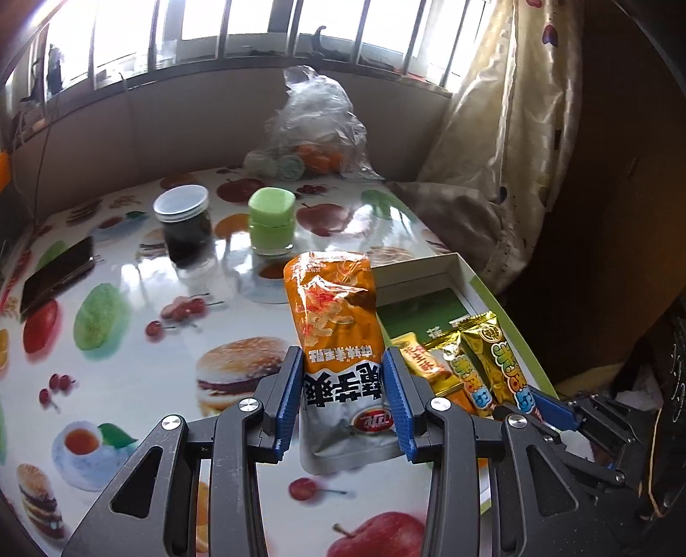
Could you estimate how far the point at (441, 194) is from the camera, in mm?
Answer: 579
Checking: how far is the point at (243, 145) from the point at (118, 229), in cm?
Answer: 29.5
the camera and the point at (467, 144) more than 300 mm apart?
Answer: Yes.
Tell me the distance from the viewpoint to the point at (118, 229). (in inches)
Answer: 11.2
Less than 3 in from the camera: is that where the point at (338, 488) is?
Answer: No.
